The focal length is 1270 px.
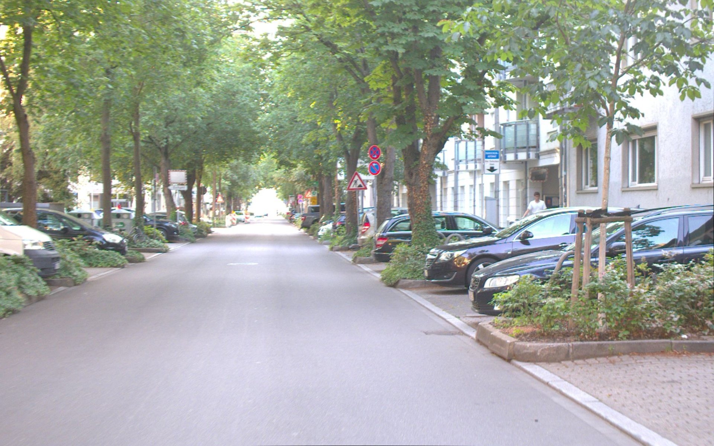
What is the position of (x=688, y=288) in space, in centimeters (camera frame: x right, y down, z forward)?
(354, 74, 1348)

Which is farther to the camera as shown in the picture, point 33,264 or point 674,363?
point 33,264

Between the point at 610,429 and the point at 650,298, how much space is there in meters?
3.99

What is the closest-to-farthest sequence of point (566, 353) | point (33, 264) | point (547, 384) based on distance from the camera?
1. point (547, 384)
2. point (566, 353)
3. point (33, 264)

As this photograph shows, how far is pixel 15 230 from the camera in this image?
24000 mm

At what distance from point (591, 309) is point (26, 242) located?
45.6 feet

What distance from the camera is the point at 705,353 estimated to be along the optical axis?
41.7 feet

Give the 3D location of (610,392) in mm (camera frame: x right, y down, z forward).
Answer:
(2181, 1479, 10880)

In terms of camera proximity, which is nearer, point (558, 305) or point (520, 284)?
point (558, 305)

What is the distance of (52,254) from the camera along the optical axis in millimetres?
24243

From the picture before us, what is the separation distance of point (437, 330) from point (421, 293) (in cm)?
678

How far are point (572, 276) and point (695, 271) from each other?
66.4 inches

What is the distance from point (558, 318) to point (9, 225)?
13869mm

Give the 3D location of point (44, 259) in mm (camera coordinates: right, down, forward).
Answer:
(-5841, 760, 23989)

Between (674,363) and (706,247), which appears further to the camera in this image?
(706,247)

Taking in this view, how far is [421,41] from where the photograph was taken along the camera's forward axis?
2338cm

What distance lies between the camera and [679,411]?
9.92 m

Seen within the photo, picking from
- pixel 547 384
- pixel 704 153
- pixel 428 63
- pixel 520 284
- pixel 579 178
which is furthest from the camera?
pixel 579 178

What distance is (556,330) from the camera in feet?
43.7

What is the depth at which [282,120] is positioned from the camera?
61.1 m

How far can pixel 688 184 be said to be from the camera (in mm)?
28630

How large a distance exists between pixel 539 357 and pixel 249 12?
75.4ft

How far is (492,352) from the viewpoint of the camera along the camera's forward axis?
1438cm
